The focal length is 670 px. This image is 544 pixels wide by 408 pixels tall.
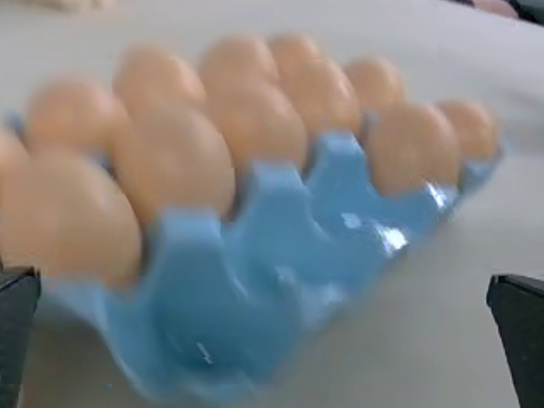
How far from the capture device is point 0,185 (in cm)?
19.0

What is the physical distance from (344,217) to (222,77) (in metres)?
0.092

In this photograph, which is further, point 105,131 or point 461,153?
point 461,153

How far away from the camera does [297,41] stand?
1.095 ft

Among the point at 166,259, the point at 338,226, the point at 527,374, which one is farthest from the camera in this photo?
the point at 338,226

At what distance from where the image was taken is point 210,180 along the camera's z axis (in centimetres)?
21.4

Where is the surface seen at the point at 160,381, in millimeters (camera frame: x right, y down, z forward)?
(-28, 45, 164)

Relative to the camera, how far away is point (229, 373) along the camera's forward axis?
179mm

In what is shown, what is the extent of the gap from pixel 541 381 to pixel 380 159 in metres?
0.189

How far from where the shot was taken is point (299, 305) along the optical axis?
177 millimetres

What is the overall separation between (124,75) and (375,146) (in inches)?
4.23

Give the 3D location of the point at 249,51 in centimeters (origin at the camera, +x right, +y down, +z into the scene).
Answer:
(-1.1, -7.0, 31.6)

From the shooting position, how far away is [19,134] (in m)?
0.234

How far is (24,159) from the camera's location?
203mm

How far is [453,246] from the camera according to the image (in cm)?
29.8

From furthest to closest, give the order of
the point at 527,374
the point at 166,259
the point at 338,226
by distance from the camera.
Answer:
the point at 338,226 → the point at 166,259 → the point at 527,374

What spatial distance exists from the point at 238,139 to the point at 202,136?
25 mm

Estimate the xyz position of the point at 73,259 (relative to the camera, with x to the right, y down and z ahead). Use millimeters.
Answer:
(-53, 15, 174)

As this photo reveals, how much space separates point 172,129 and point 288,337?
0.082 m

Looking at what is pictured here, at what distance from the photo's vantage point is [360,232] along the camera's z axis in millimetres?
224

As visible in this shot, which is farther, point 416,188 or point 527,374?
point 416,188

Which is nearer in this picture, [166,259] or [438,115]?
[166,259]
